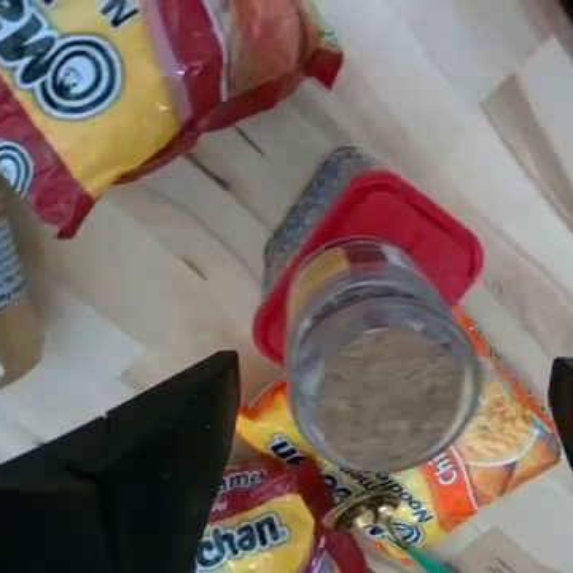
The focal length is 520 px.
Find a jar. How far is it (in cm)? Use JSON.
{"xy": [384, 366], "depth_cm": 9.8}
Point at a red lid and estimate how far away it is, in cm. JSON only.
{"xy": [379, 209], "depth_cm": 14.3}
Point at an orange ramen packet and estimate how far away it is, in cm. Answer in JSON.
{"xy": [503, 451], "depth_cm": 24.2}
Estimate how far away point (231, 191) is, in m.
0.22
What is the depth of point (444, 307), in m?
0.11
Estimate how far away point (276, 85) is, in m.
0.17
